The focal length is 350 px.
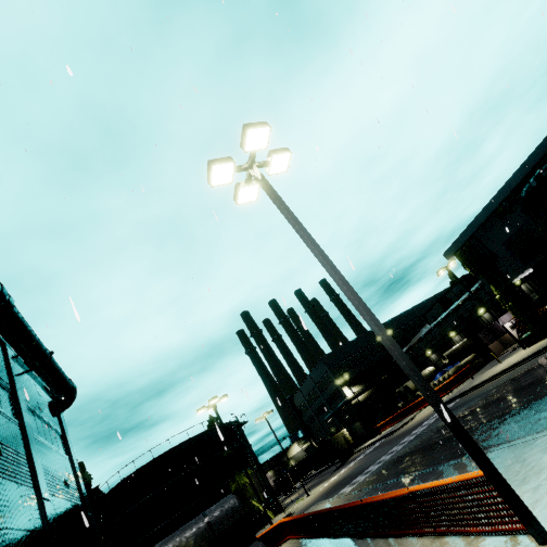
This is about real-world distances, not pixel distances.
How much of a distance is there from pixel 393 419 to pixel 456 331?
15.6 metres

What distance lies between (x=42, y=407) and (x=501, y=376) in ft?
104

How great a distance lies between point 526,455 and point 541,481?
198cm

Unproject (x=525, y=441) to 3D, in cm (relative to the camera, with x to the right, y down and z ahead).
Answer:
(739, 489, 957)

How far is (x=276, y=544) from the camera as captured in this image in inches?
804

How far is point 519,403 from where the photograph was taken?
15.2 m

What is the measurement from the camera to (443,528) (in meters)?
7.64

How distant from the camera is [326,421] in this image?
63.3m

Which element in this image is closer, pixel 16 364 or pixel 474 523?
pixel 474 523

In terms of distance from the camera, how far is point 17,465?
45.3 feet

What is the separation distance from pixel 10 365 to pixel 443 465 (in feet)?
64.4

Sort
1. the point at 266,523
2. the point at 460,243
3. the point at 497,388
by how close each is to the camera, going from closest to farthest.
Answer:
the point at 497,388 < the point at 460,243 < the point at 266,523

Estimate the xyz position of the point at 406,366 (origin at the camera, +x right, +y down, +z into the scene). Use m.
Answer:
(2.63, 1.82, 6.60)

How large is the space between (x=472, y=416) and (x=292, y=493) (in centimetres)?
5603

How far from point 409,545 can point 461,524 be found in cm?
213

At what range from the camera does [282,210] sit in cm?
872

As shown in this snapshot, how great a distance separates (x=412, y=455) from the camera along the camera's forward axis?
20614 millimetres

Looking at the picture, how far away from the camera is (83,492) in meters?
21.0

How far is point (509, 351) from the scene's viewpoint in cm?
3856

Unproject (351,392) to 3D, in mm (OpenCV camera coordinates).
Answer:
(13273, 19942, 57072)

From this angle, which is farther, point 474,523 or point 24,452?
point 24,452

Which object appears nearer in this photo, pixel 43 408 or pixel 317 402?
pixel 43 408

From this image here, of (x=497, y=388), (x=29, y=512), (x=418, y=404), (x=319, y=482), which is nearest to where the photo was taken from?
(x=29, y=512)
